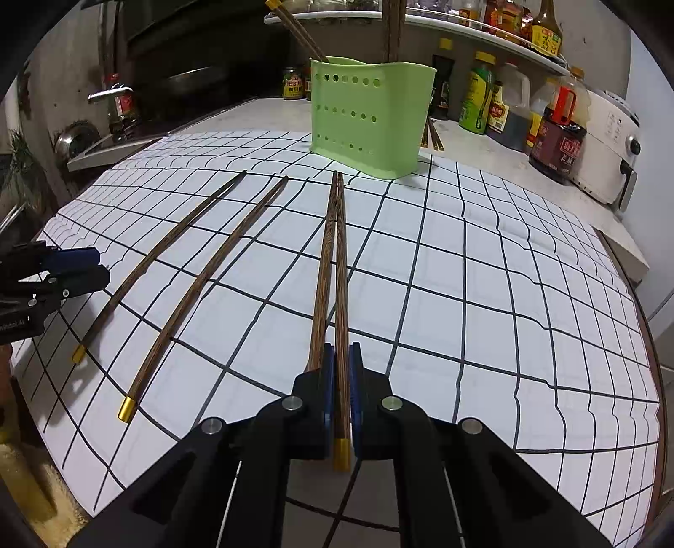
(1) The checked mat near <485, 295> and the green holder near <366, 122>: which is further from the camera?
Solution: Probably the green holder.
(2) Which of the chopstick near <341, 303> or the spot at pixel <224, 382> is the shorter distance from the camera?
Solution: The spot at pixel <224, 382>, I think.
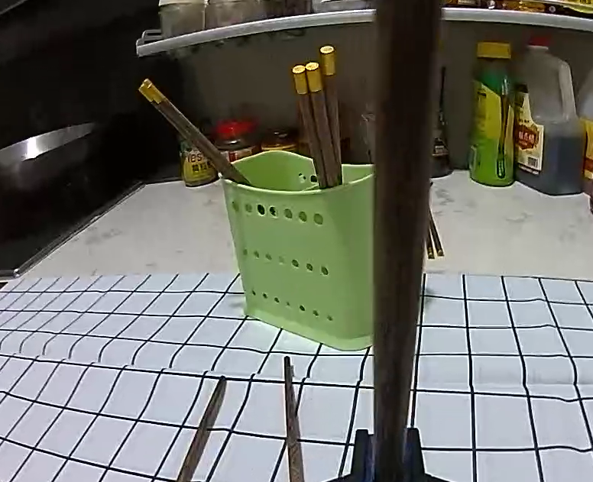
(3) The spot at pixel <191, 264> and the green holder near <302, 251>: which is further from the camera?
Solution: Probably the spot at pixel <191, 264>.
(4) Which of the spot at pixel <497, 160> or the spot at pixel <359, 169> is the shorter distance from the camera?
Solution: The spot at pixel <359, 169>, I think.
